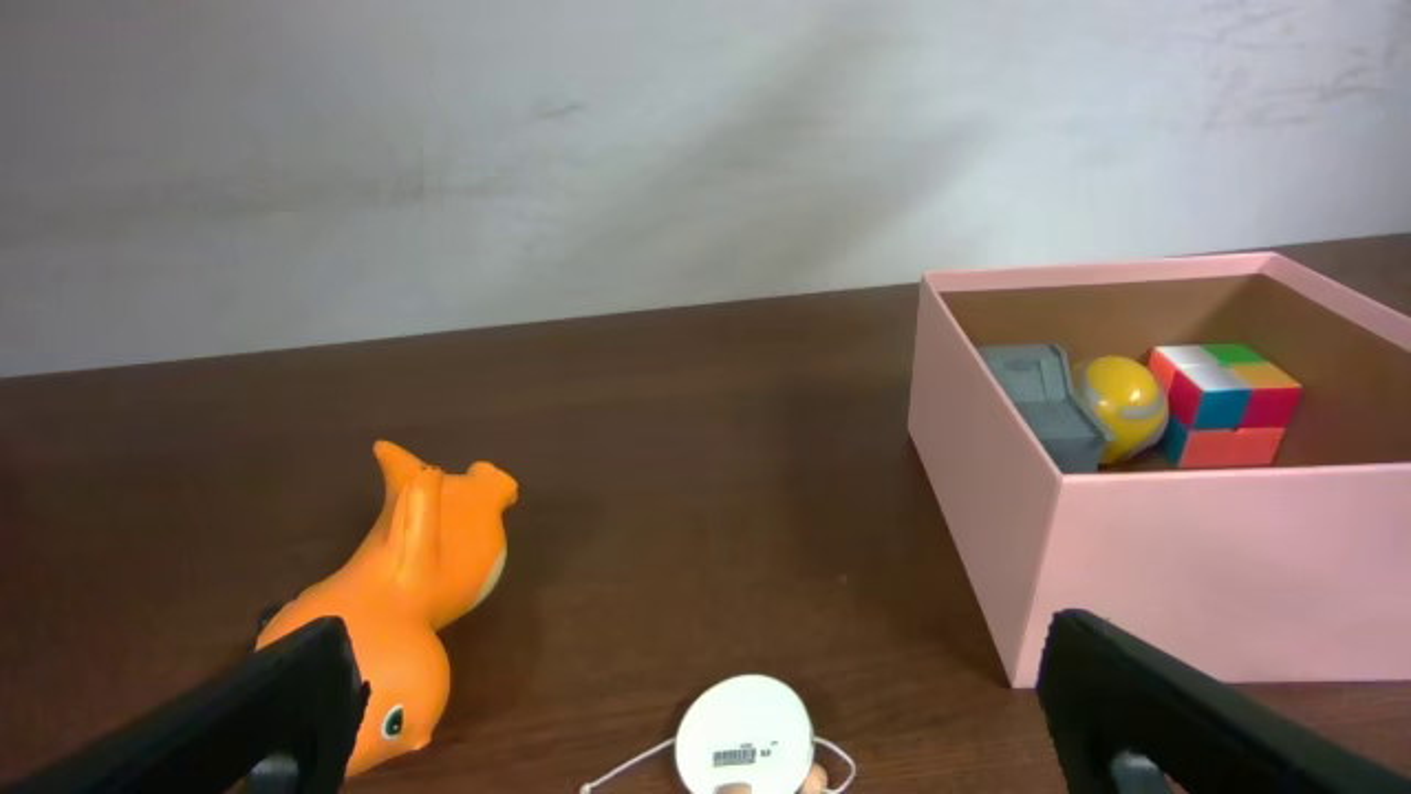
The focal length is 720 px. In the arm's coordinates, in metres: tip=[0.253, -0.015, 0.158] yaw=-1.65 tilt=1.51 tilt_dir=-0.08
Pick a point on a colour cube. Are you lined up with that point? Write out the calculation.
Colour cube: pixel (1231, 395)
Spot straight below the gripper: below the picture
Error right in the picture ≈ 0.256 m
Error up in the picture ≈ 0.243 m
Picture right, in the arm's axes = (cos(yaw), sin(yaw)) = (cos(-1.65), sin(-1.65)) = (-0.079, -0.997)
Picture up, in the arm's axes = (-sin(yaw), cos(yaw)) = (0.997, -0.079)
Move = error right × picture right + error up × picture up = 0.256 × (-0.079, -0.997) + 0.243 × (0.997, -0.079) = (0.222, -0.274) m
Goal = tip + move = (0.253, -0.015) + (0.222, -0.274) = (0.475, -0.289) m
Distance to move = √(0.222² + (-0.274)²) = 0.353 m
Lined up (within 0.02 m)? 0.353 ≥ 0.02, so no
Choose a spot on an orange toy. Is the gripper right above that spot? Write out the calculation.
Orange toy: pixel (419, 574)
Spot straight below the gripper: below the picture
Error right in the picture ≈ -0.120 m
Error up in the picture ≈ 0.141 m
Picture right, in the arm's axes = (cos(yaw), sin(yaw)) = (cos(-1.65), sin(-1.65)) = (-0.079, -0.997)
Picture up, in the arm's axes = (-sin(yaw), cos(yaw)) = (0.997, -0.079)
Move = error right × picture right + error up × picture up = -0.120 × (-0.079, -0.997) + 0.141 × (0.997, -0.079) = (0.150, 0.109) m
Goal = tip + move = (0.253, -0.015) + (0.150, 0.109) = (0.403, 0.094) m
Distance to move = √(0.150² + 0.109²) = 0.185 m
Lined up (within 0.02 m)? 0.185 ≥ 0.02, so no
